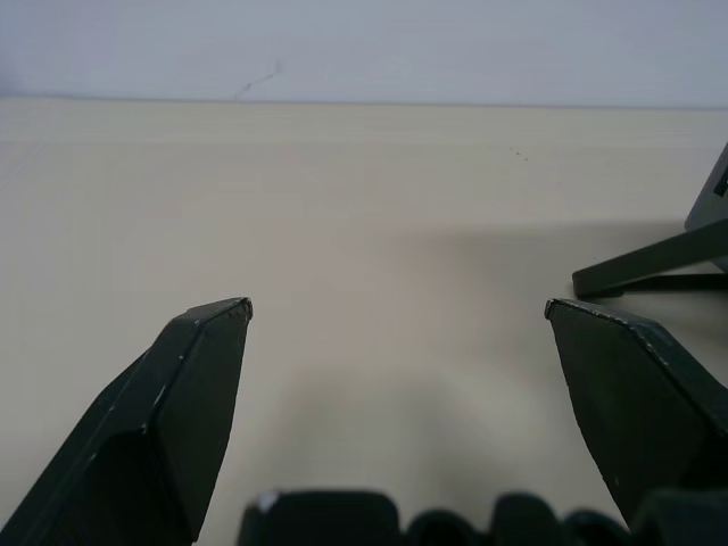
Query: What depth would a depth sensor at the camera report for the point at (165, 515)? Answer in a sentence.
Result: The scene depth at the point at (165, 515) is 0.065 meters.
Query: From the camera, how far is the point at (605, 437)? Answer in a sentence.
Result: The point at (605, 437) appears at a camera distance of 0.079 meters.
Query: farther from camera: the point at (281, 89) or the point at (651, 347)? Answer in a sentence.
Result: Between the point at (281, 89) and the point at (651, 347), the object deeper in the scene is the point at (281, 89).
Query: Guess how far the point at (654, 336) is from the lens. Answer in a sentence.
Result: The estimated depth of the point at (654, 336) from the camera is 0.072 meters.
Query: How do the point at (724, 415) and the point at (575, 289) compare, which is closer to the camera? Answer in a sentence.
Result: Comparing the point at (724, 415) and the point at (575, 289), the smaller distance from the camera belongs to the point at (724, 415).
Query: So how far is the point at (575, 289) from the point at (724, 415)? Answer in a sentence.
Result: Measured in 3D, the distance from the point at (575, 289) to the point at (724, 415) is 0.150 meters.
